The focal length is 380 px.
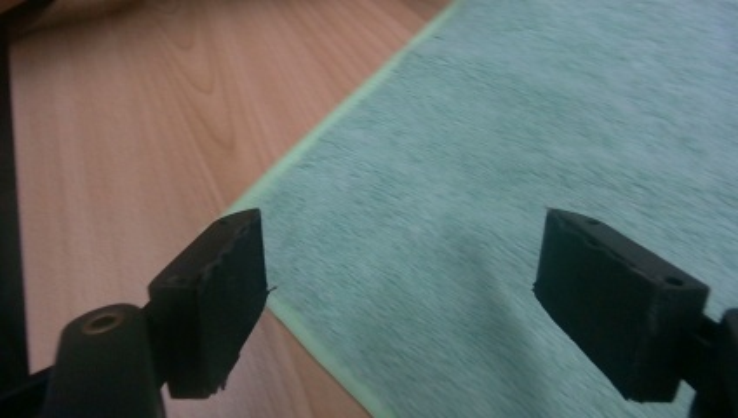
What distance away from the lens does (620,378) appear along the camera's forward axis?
7.1 cm

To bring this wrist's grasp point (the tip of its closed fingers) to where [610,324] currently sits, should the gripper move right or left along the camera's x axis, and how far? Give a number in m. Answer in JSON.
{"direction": "right", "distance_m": 0.038}

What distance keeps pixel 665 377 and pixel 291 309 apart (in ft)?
0.356

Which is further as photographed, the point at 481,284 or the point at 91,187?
the point at 91,187

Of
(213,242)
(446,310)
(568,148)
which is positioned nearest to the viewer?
(213,242)

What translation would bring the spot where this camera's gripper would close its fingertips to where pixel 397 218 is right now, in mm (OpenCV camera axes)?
(3, -3, 37)

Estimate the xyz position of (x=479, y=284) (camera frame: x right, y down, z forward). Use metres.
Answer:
(0.040, 0.027, 0.135)

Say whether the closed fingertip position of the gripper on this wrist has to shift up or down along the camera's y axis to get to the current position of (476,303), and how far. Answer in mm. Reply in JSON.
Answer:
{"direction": "down", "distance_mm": 27}

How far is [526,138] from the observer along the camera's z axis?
15.9 centimetres

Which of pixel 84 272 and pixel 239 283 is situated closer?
pixel 239 283

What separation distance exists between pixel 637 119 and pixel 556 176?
0.046 m

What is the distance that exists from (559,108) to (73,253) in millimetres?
217

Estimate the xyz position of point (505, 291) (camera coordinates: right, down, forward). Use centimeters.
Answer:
(4.8, 2.9, 13.3)

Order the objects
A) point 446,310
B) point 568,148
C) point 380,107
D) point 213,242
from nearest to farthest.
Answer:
point 213,242 → point 446,310 → point 568,148 → point 380,107

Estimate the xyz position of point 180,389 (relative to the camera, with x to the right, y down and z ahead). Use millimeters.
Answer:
(-34, 32, 67)

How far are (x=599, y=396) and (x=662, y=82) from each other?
13.5cm

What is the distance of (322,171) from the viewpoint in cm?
16.4

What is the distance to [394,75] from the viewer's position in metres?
0.184

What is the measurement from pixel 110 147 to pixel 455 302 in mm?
177

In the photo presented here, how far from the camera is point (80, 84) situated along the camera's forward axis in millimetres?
208

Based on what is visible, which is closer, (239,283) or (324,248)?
(239,283)

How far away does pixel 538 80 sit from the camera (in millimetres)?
172

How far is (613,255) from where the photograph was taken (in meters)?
0.072

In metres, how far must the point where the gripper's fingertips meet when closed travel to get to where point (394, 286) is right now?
0.034

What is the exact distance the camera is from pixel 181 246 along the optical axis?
0.509ft

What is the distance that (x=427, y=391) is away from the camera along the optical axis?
0.122m
